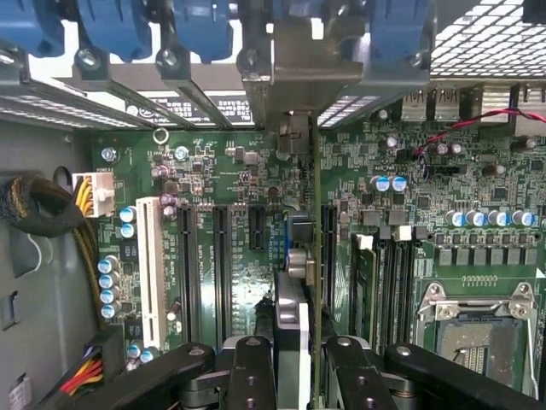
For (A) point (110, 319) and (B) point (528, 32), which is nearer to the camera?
(B) point (528, 32)

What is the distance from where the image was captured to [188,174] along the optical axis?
0.635ft

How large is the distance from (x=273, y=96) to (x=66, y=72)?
5.7cm

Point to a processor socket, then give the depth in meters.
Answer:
(478, 334), 0.206 meters

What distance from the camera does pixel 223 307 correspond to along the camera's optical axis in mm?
202

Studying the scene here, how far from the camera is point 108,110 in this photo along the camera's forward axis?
130 mm

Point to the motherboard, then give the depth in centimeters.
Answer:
(223, 171), 19.4 centimeters

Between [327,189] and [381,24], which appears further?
[327,189]

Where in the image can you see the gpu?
(316, 257)

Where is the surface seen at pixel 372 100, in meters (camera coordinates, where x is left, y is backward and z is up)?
(-0.031, -0.104, 0.034)

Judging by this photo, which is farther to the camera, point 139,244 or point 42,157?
point 139,244

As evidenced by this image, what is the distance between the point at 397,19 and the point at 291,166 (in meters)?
0.13

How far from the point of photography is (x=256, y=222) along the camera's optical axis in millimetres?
194

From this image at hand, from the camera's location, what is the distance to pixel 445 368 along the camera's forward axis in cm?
9.1

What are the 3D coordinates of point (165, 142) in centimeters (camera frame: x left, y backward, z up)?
(6.1, -19.1, 3.8)

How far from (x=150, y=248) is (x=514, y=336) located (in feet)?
0.74

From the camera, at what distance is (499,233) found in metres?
0.20

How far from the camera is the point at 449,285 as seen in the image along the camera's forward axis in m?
0.20

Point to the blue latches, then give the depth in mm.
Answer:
(197, 29), 70 mm

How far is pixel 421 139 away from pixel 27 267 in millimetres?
212

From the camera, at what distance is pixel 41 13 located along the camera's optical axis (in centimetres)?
7.1
